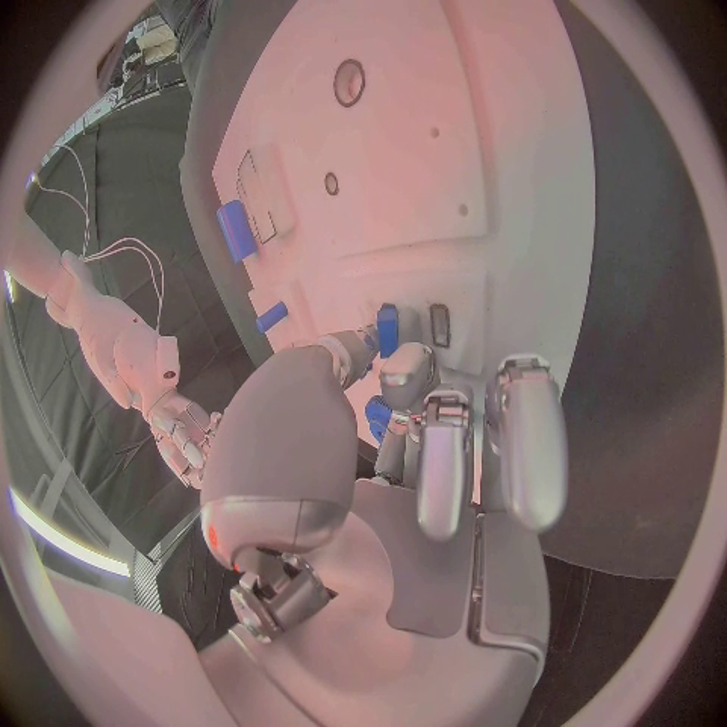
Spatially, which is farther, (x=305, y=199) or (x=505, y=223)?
(x=305, y=199)

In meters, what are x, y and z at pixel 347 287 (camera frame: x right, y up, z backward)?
(-0.016, 0.050, -0.156)

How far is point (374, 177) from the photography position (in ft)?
0.31

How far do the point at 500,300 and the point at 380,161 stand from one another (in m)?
0.09

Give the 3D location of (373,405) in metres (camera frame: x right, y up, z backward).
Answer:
(0.006, -0.033, -0.213)

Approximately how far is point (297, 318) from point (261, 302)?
0.360ft

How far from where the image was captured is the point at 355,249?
12.8 cm

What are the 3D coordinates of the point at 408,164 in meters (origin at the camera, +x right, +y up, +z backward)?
(0.019, 0.078, -0.080)

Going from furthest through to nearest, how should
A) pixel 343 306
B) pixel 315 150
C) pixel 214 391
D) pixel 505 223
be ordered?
pixel 214 391
pixel 343 306
pixel 315 150
pixel 505 223

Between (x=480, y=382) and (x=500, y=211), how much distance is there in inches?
3.36

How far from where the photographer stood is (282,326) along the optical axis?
26.2cm

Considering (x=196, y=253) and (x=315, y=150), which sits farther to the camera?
(x=196, y=253)

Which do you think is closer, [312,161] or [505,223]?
[505,223]

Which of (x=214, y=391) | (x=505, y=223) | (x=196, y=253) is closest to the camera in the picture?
(x=505, y=223)

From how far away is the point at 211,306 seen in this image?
0.88 meters

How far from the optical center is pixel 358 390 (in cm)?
24.2

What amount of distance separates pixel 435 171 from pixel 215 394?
1.37 meters

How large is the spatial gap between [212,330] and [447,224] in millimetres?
1224

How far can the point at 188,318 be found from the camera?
2.603ft

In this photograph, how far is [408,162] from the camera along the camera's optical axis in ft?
0.26

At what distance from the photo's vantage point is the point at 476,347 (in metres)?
0.11

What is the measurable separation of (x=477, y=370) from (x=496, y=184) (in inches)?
3.27

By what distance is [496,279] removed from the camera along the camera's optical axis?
87 mm
